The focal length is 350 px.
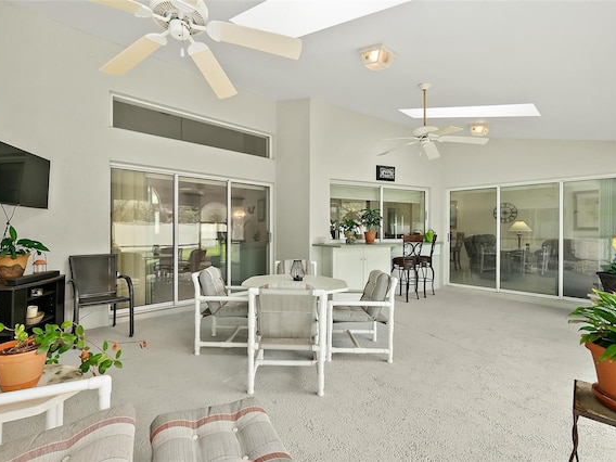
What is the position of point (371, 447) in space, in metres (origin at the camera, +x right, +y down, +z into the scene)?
(0.35, 1.22, 1.97)

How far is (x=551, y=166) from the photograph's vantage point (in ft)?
19.3

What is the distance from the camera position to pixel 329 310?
3145 mm

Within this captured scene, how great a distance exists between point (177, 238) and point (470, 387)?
12.9ft

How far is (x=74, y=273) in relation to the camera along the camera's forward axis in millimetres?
3782

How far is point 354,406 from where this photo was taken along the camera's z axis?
2.41 metres

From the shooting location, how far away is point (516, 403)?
8.18ft

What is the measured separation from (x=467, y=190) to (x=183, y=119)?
5456 mm

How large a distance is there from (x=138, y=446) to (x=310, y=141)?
4.70m

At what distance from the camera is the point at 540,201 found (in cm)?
614

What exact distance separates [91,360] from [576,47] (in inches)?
161

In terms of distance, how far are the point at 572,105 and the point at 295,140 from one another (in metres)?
3.67

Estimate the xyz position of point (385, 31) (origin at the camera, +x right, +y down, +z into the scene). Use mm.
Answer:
(713, -1840, 3253)

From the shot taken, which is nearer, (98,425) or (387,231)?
(98,425)

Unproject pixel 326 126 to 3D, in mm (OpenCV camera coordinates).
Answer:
(311, -1745, 5840)

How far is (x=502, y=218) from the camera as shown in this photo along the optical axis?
658 cm

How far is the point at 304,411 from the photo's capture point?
2.33m

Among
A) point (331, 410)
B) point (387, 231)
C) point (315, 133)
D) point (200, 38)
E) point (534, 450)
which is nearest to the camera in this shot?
point (534, 450)

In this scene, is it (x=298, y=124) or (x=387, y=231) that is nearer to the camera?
(x=298, y=124)

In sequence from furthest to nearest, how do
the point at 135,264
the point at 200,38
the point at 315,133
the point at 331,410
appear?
the point at 315,133, the point at 135,264, the point at 200,38, the point at 331,410

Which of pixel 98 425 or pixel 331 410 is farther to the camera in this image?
pixel 331 410

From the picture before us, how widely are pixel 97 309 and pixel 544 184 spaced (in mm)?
7048

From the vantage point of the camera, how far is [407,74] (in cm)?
411
